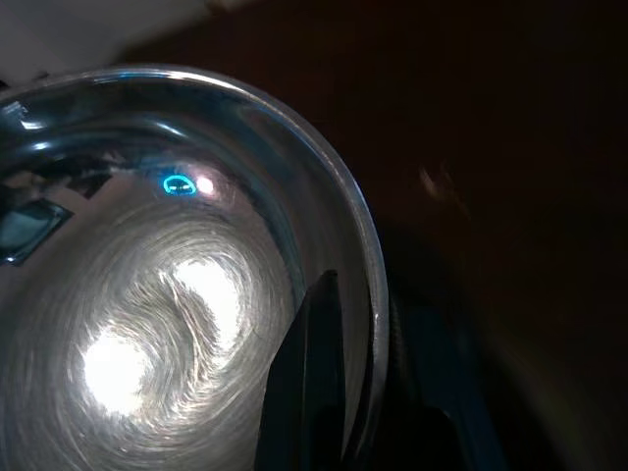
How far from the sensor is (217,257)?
0.140 m

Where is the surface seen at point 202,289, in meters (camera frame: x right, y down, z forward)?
(-0.037, 0.018, 0.134)

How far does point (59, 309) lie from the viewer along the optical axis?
5.65 inches

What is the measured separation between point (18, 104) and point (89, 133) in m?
0.024

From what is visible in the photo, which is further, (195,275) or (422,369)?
(195,275)

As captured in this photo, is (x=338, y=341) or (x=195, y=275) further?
(x=195, y=275)

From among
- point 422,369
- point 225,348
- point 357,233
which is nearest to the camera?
point 422,369

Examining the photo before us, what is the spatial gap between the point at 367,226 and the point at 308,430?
4.7 centimetres

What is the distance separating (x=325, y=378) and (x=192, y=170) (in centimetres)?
10.1

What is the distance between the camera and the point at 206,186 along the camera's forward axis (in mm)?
146

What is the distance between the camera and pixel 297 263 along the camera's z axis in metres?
0.128

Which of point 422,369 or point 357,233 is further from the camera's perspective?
point 357,233

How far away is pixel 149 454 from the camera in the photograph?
0.382 ft

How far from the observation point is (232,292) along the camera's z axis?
0.133 metres

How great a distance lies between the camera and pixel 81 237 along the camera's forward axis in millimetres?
149

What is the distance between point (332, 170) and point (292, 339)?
50 mm

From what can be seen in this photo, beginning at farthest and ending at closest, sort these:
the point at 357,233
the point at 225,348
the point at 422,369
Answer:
the point at 225,348 > the point at 357,233 > the point at 422,369

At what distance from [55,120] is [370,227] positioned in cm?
12.6

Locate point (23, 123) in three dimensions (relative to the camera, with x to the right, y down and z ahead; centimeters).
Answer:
(-10.7, -4.2, 14.8)

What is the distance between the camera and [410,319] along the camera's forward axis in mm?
80

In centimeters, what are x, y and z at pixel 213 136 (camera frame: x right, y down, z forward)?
(-3.5, -3.5, 14.0)

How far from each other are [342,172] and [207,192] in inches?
2.40

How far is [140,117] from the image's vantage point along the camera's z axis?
14.2cm
